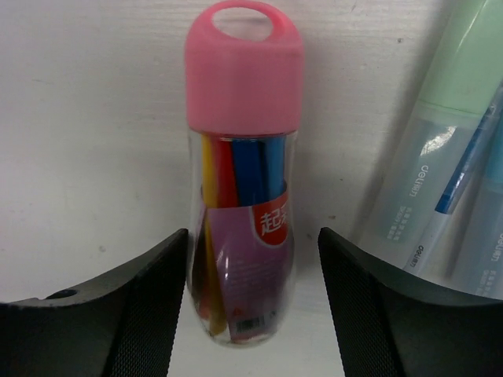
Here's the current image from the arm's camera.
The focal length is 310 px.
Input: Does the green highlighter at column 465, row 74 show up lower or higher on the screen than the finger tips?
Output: higher
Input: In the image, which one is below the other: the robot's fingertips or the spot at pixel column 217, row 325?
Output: the spot at pixel column 217, row 325
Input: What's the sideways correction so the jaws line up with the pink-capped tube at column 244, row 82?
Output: 0.3 centimetres left
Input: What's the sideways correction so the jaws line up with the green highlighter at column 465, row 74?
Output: 7.4 centimetres right
